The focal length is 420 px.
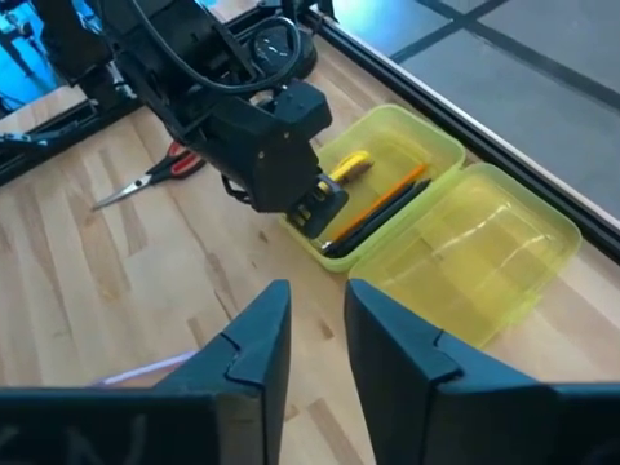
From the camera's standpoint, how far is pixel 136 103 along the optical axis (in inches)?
27.54

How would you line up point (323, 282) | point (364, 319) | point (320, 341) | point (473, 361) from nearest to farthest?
point (473, 361) < point (364, 319) < point (320, 341) < point (323, 282)

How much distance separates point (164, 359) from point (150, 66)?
313 mm

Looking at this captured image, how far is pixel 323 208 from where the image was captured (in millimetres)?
376

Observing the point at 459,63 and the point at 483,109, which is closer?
the point at 483,109

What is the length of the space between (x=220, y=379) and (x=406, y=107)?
58.3 cm

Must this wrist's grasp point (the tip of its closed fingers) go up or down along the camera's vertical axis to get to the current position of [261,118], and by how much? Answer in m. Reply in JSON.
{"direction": "up", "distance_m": 0.095}

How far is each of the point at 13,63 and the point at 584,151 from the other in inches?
99.85

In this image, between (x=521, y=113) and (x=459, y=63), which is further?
(x=459, y=63)

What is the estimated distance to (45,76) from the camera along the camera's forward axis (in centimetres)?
198.9

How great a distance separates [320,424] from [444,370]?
0.37 metres

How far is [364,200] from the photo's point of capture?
0.52 metres

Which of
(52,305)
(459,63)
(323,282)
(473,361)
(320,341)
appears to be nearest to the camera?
(473,361)

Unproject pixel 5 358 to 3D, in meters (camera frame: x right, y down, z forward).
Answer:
(-0.372, 0.154, 0.490)

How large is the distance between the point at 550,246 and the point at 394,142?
0.725 ft

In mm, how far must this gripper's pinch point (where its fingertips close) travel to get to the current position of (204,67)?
252

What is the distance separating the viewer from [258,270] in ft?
1.63

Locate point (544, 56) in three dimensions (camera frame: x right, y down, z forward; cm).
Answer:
(98.0, -73.9, 180.5)

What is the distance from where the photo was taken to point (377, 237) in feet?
1.50

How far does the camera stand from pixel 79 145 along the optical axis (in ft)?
2.24

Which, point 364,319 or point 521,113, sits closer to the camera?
point 364,319

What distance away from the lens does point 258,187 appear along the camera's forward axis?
11.68 inches

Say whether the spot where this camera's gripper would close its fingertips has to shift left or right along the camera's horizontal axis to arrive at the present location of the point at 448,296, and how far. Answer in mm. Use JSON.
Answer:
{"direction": "right", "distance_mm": 138}

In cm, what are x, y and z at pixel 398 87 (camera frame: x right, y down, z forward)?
(12.5, -20.7, 60.6)

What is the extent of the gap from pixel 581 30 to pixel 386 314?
7.477ft

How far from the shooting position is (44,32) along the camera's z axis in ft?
1.79

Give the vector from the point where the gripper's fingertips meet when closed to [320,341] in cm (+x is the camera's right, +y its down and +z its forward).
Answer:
(0.7, 9.5, 33.0)
